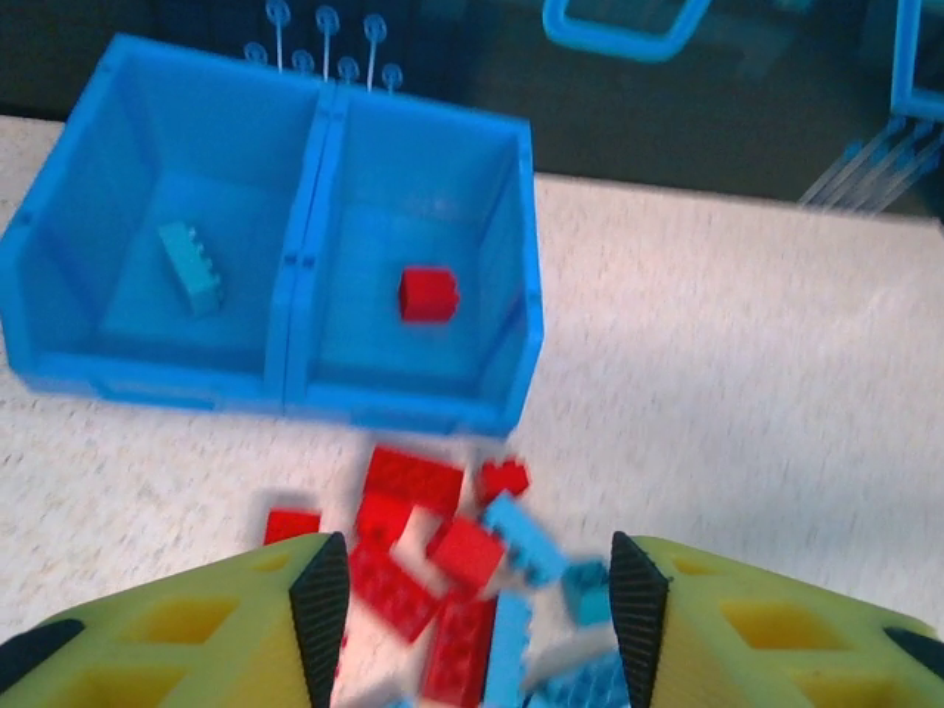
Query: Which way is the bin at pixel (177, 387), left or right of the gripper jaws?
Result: Left.
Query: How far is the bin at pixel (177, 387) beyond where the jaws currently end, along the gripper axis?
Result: 228 mm.
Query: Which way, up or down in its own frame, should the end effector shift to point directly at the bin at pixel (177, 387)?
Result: Down.
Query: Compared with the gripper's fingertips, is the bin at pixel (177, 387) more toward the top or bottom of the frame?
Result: Top.
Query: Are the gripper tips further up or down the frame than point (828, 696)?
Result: Up.
